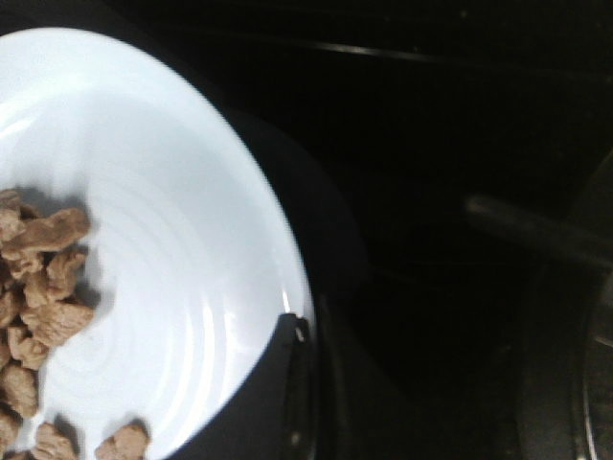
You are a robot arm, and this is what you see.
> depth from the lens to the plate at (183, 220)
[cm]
The estimated depth of the plate at (183, 220) from the camera is 14.7 centimetres.
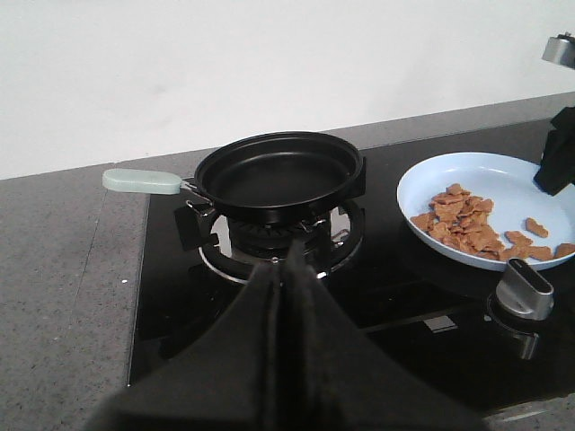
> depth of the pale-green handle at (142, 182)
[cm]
The estimated depth of the pale-green handle at (142, 182) from the camera is 37.0 centimetres.
